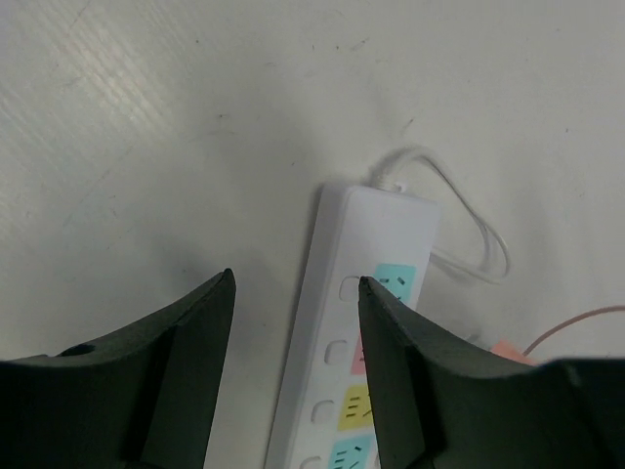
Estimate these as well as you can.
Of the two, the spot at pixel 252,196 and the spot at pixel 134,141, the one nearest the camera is the spot at pixel 134,141.
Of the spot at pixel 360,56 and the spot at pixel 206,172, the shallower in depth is the spot at pixel 206,172.
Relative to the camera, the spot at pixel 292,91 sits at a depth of 0.223 meters.
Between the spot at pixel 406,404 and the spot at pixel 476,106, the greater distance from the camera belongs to the spot at pixel 476,106.
